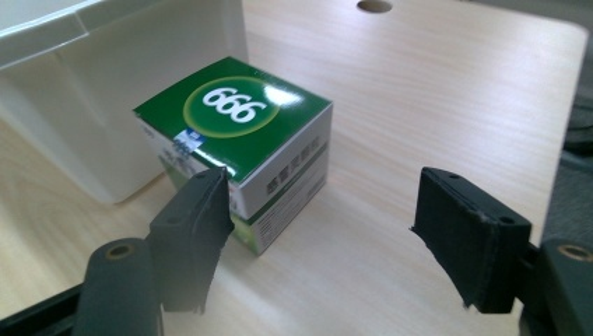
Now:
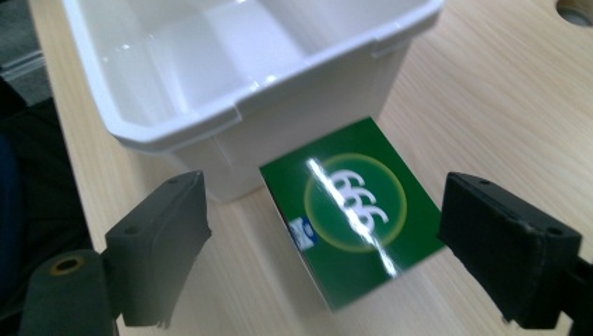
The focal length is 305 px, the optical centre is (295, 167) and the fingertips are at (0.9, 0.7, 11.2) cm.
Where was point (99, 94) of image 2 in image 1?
out of view
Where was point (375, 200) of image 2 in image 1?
[251, 98]
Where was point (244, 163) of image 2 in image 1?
[119, 124]
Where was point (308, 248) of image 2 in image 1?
[197, 146]
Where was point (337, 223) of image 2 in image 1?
[220, 120]
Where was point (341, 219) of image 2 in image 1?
[223, 117]
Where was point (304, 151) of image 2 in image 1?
[174, 88]
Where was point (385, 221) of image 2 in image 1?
[263, 107]
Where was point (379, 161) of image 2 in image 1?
[246, 76]
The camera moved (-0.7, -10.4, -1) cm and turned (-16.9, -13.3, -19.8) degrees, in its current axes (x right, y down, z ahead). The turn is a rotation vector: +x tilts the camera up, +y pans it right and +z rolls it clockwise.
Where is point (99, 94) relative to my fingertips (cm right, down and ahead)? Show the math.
Same point in image 1: out of view, so can't triangulate
Depth ≈ 13.5 cm
Right of the camera = (x − centre x) × depth ÷ focal length = (99 − 295) × 13.5 ÷ 305 = -8.7 cm
Down from the camera = (y − centre y) × depth ÷ focal length = (94 − 167) × 13.5 ÷ 305 = -3.2 cm
From the fingertips = (right, down, depth) − fingertips = (-8.7, -3.2, 13.5) − (0.9, 0.7, 11.2) = (-9.6, -3.9, 2.3) cm
If I closed now, would that point be between the fingertips? no
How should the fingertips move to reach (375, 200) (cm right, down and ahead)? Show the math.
Same point in image 1: (251, 98)
Lens distortion: small
Corrected for the turn = (251, 98) rotated by (16.9, 13.3, 19.8) degrees = (367, -5)
Parallax in y = -5 − 200 = -205 px
Pixels from centre = -5 − 167 = -172 px
Depth = (focal length × move down − pixels from centre × move ahead) ÷ parallax = (305 × (-10.4) − (-172) × (-1)) ÷ (-205) = (-3172 − 172) ÷ (-205) = -3344 ÷ (-205) = 16.3 cm
Right of the camera = (x − centre x) × depth ÷ focal length = (375 − 295) × 16.3 ÷ 305 = 4.3 cm
Down from the camera = (y − centre y) × depth ÷ focal length = (200 − 167) × 16.3 ÷ 305 = 1.8 cm
From the fingertips = (right, down, depth) − fingertips = (4.3, 1.8, 16.3) − (0.9, 0.7, 11.2) = (3.4, 1.1, 5.1) cm
If I closed now, would that point be between the fingertips? no
